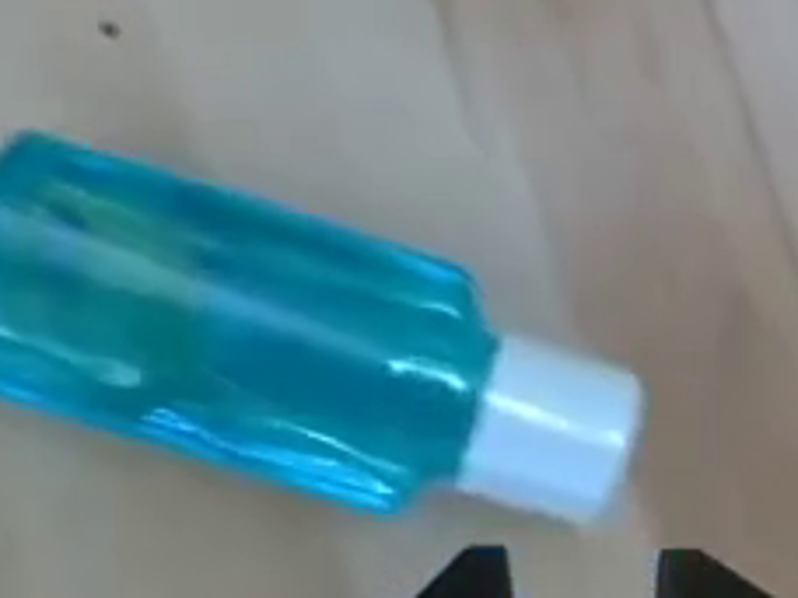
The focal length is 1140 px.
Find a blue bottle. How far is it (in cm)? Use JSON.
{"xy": [190, 319], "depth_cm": 14.2}
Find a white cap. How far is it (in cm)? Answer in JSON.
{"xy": [558, 424], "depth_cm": 14.7}
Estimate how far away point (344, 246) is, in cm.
14.7
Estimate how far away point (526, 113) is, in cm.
16.7
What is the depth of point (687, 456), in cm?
16.9
